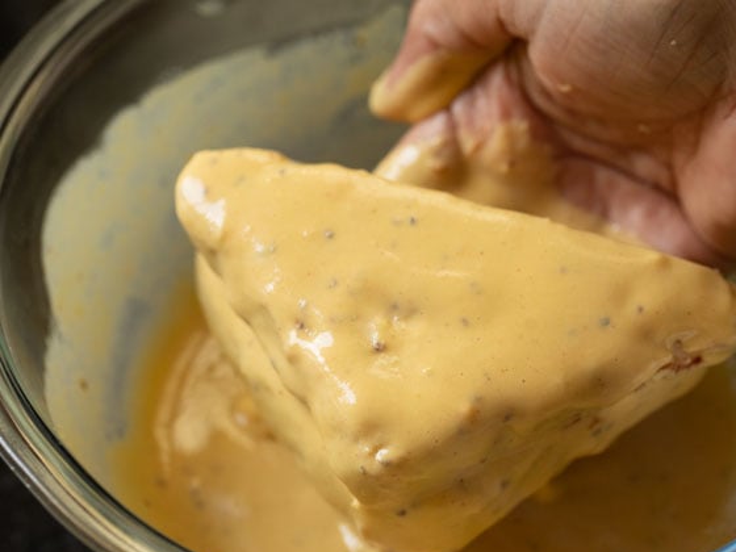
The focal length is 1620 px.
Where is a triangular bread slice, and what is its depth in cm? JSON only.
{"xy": [440, 335], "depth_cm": 36.0}
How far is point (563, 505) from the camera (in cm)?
42.9
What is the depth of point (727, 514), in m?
0.434
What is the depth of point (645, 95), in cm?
41.2
